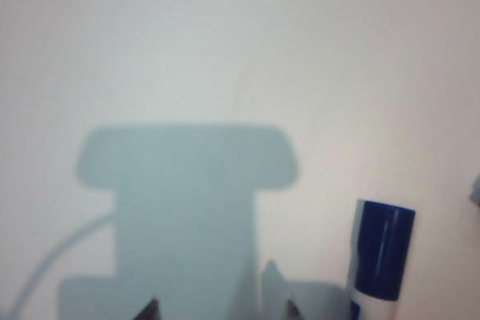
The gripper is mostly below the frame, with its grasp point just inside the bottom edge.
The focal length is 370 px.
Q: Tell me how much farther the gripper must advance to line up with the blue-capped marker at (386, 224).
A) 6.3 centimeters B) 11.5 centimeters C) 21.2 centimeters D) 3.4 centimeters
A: D)
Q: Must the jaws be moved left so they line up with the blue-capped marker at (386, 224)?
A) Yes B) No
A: B)
